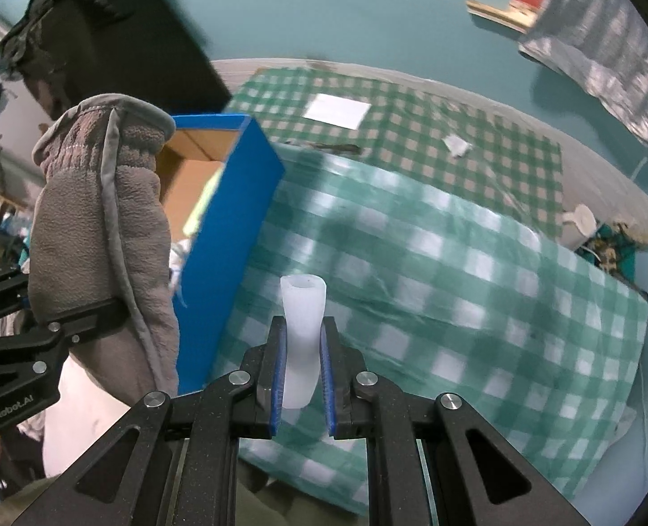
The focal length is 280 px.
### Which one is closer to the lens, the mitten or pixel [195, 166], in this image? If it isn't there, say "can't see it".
the mitten

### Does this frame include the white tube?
yes

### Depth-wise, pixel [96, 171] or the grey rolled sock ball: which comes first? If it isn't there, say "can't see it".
can't see it

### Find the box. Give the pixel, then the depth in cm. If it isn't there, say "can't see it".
[234, 217], 26.6 cm

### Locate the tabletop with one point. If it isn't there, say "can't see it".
[472, 271]

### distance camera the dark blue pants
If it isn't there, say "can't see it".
can't see it

